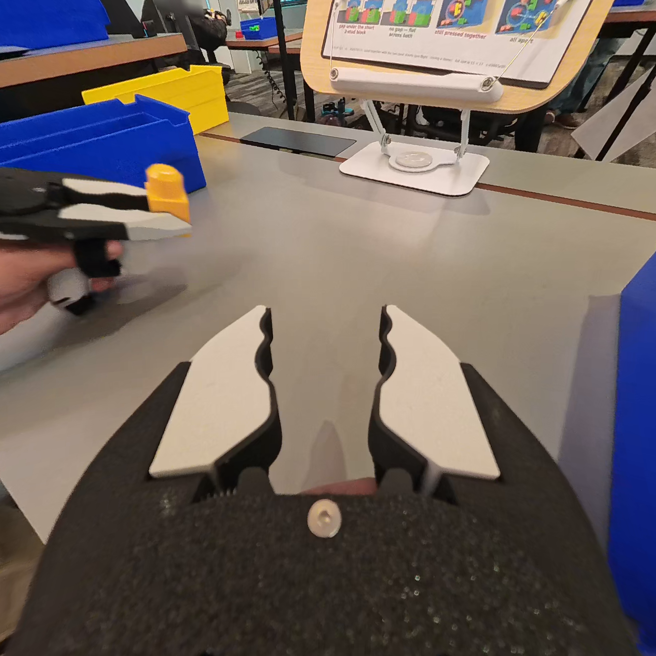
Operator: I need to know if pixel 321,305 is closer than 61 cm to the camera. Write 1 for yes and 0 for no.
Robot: 1
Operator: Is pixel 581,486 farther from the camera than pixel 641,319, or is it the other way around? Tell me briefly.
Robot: Probably pixel 641,319.
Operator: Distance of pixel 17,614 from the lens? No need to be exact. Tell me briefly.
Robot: 19 cm from the camera.
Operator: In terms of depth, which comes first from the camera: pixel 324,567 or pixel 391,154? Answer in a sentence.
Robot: That would be pixel 324,567.
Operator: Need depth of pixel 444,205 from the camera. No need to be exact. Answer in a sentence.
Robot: Pixel 444,205 sits about 40 cm away.
